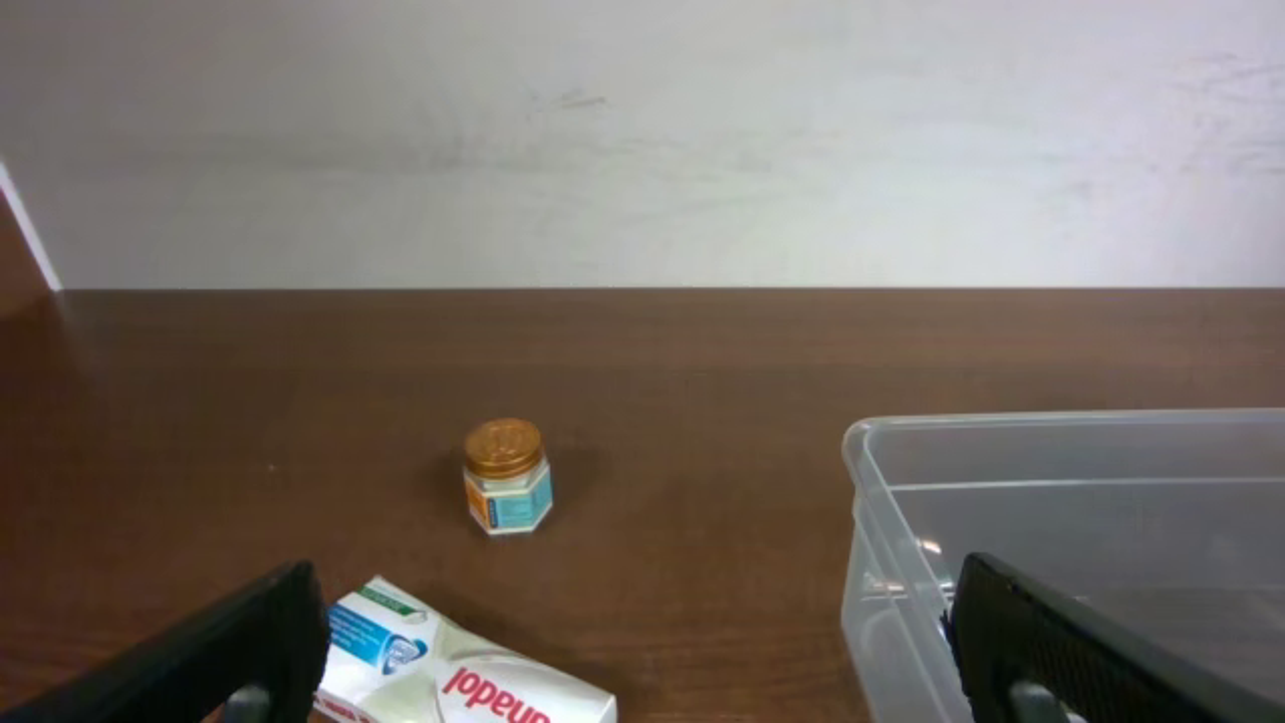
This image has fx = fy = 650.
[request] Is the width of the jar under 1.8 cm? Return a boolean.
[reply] False
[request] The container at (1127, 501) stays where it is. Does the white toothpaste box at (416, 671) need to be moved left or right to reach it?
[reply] Right
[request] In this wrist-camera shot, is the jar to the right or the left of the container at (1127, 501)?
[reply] Left
